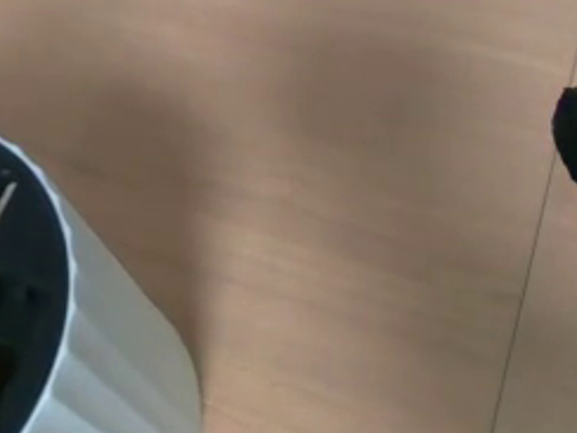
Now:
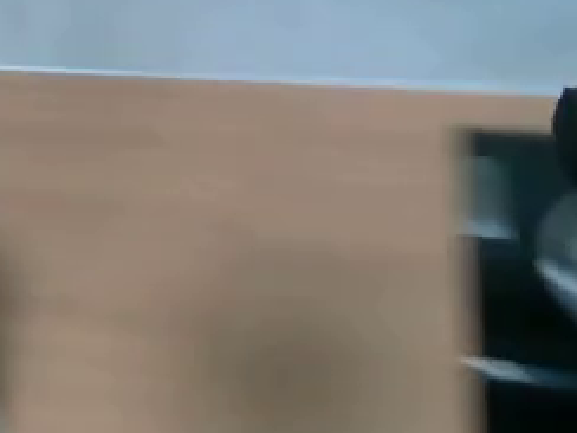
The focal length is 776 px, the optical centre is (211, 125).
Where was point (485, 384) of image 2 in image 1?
out of view
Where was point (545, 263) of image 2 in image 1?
out of view
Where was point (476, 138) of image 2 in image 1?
out of view
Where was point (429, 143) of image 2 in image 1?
out of view
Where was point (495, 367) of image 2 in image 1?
out of view
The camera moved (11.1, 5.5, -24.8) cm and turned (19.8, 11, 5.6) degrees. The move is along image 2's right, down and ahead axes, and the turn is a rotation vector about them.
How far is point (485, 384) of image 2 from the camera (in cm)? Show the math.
In image 1: out of view, so can't triangulate
Depth: about 56.2 cm
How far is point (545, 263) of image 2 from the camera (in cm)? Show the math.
In image 1: out of view, so can't triangulate
Depth: about 64.3 cm
